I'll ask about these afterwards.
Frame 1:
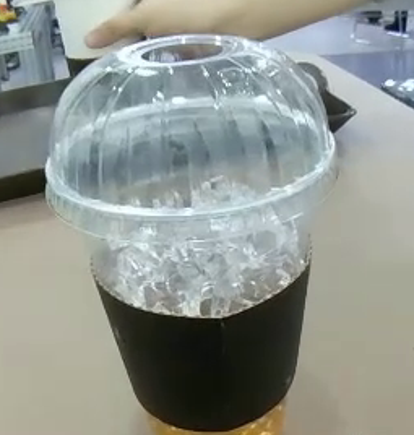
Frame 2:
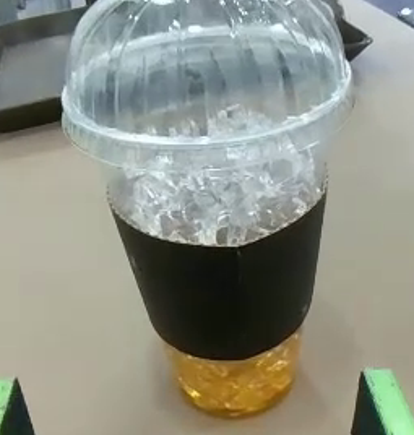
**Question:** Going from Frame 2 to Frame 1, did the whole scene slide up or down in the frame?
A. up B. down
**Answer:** B

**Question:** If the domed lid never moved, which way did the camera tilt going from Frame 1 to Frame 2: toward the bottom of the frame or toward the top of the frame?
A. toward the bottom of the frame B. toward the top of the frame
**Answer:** A

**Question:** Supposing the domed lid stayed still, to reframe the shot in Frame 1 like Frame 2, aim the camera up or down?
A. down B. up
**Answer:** A

